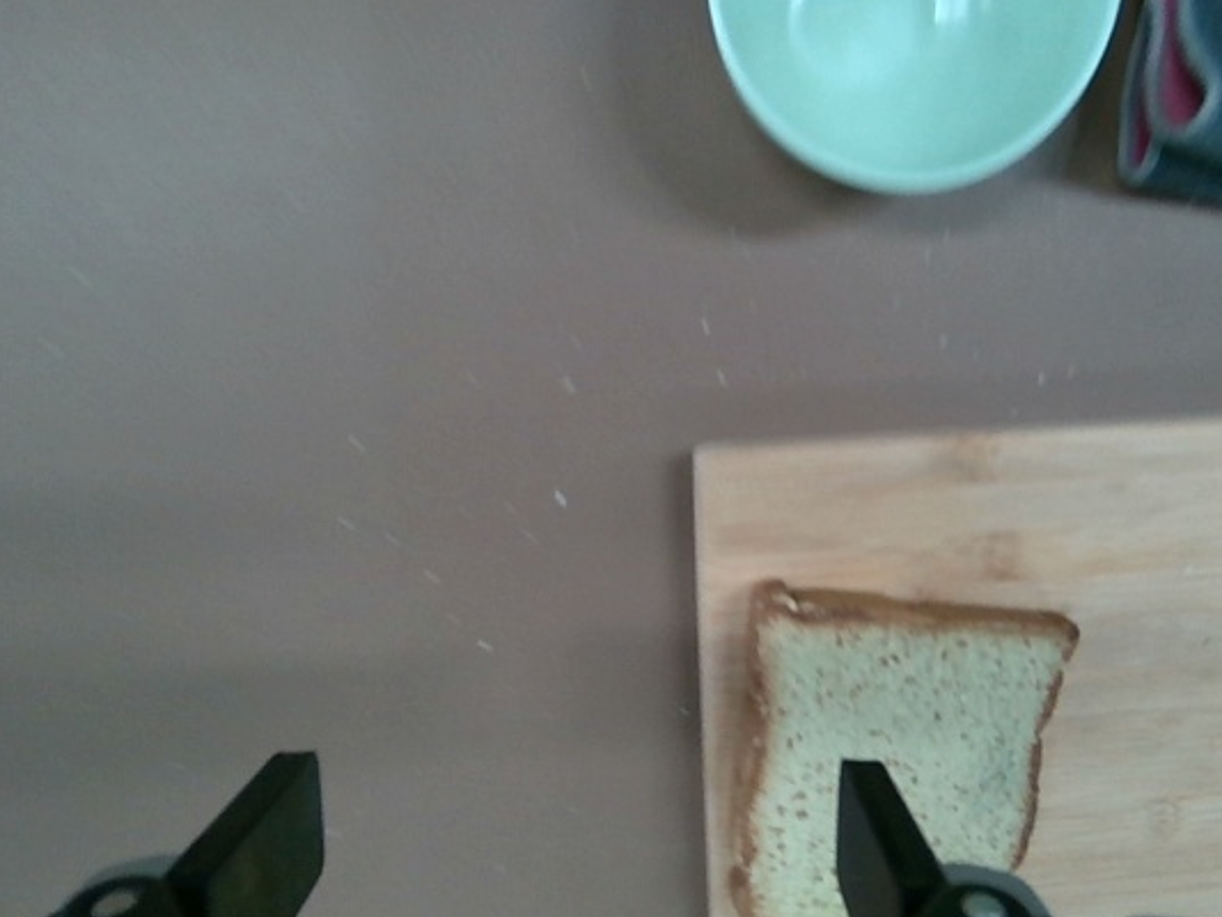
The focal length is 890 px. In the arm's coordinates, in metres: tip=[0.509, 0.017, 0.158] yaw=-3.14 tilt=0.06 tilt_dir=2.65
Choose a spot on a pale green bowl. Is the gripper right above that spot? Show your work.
Pale green bowl: at (906, 42)
Where the gripper would land: (586, 556)
Gap right in the picture: about 0.108 m
Gap up in the picture: about 0.174 m
Picture right, in the arm's axes = (cos(yaw), sin(yaw)) = (cos(-3.14), sin(-3.14)) = (-1.000, -0.002)
Picture up, in the arm's axes = (-sin(yaw), cos(yaw)) = (0.002, -1.000)
Move = gap right * picture right + gap up * picture up = 0.108 * (-1.000, -0.002) + 0.174 * (0.002, -1.000) = (-0.108, -0.174) m
Target = tip + move = (0.509, 0.017) + (-0.108, -0.174) = (0.401, -0.157) m
Distance to move = sqrt((-0.108)^2 + (-0.174)^2) = 0.205 m
Lined up (within 0.02 m)? 0.205 >= 0.02, so no
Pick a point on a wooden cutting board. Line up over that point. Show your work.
Wooden cutting board: at (1186, 730)
Where the gripper would land: (586, 556)
Gap right in the picture: about 0.230 m
Gap up in the picture: about -0.073 m
Picture right, in the arm's axes = (cos(yaw), sin(yaw)) = (cos(-3.14), sin(-3.14)) = (-1.000, -0.002)
Picture up, in the arm's axes = (-sin(yaw), cos(yaw)) = (0.002, -1.000)
Move = gap right * picture right + gap up * picture up = 0.230 * (-1.000, -0.002) + (-0.073) * (0.002, -1.000) = (-0.230, 0.073) m
Target = tip + move = (0.509, 0.017) + (-0.230, 0.073) = (0.279, 0.090) m
Distance to move = sqrt((-0.230)^2 + 0.073^2) = 0.241 m
Lined up already (within 0.02 m)? 0.241 >= 0.02, so no
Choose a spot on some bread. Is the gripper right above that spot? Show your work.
Bread: at (931, 688)
Where the gripper would land: (586, 556)
Gap right in the picture: about 0.120 m
Gap up in the picture: about -0.044 m
Picture right, in the arm's axes = (cos(yaw), sin(yaw)) = (cos(-3.14), sin(-3.14)) = (-1.000, -0.002)
Picture up, in the arm's axes = (-sin(yaw), cos(yaw)) = (0.002, -1.000)
Move = gap right * picture right + gap up * picture up = 0.120 * (-1.000, -0.002) + (-0.044) * (0.002, -1.000) = (-0.120, 0.044) m
Target = tip + move = (0.509, 0.017) + (-0.120, 0.044) = (0.389, 0.061) m
Distance to move = sqrt((-0.120)^2 + 0.044^2) = 0.128 m
Lined up (within 0.02 m)? 0.128 >= 0.02, so no
